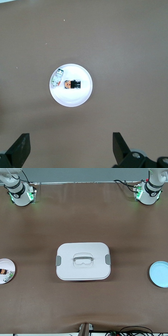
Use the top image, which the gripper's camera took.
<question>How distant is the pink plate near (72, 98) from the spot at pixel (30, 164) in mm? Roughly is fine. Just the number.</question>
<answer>361</answer>
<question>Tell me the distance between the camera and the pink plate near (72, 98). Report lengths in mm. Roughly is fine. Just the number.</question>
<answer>619</answer>
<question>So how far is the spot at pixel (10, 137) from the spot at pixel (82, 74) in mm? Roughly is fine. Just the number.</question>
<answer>433</answer>
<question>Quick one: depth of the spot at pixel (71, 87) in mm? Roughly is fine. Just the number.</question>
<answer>609</answer>
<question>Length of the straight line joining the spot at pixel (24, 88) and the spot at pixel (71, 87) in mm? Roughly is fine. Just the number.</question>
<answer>207</answer>
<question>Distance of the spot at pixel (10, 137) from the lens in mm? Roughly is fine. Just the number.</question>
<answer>621</answer>
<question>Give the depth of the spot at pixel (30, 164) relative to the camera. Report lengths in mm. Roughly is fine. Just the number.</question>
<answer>628</answer>
